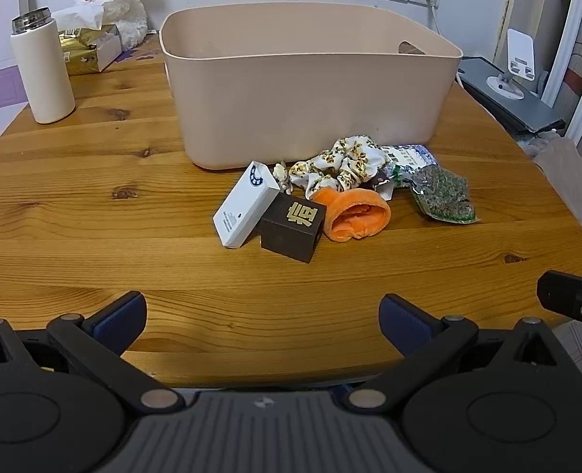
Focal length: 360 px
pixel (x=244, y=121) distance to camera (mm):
275
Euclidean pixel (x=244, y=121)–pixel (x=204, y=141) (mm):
40
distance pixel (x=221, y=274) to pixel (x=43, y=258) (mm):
152
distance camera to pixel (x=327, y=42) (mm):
424
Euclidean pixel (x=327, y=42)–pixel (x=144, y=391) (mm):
472
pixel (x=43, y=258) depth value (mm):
238
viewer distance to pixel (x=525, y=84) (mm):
798
